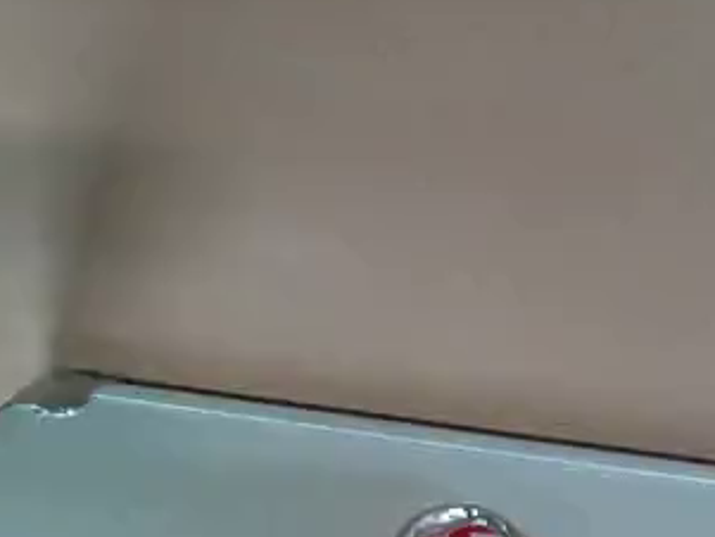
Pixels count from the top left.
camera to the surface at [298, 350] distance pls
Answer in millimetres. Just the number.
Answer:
234
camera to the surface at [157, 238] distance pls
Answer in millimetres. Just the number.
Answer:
231
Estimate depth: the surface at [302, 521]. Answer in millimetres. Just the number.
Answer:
193
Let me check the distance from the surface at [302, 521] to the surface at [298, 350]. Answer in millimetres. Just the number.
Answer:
52
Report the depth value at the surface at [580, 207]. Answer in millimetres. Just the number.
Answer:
199
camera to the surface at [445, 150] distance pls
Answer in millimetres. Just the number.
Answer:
203
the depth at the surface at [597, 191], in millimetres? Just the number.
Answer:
197
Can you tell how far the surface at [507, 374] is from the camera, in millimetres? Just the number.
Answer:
221
